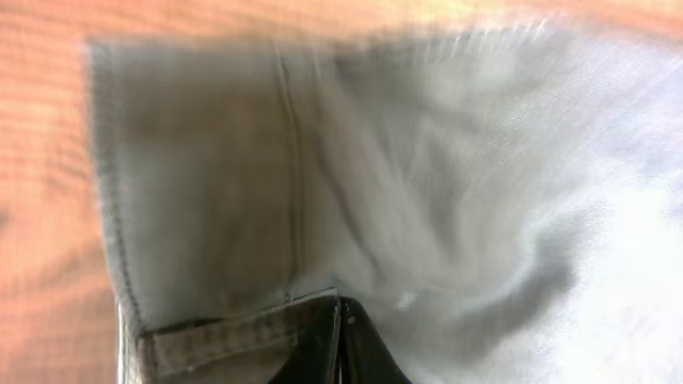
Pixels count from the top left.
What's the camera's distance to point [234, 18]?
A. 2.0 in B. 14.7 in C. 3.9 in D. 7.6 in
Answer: C
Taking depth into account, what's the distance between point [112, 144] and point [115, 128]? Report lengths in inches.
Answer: 0.2 in.
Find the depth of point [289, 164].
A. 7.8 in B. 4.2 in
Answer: B
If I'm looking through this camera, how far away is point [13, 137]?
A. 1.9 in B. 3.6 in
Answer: B
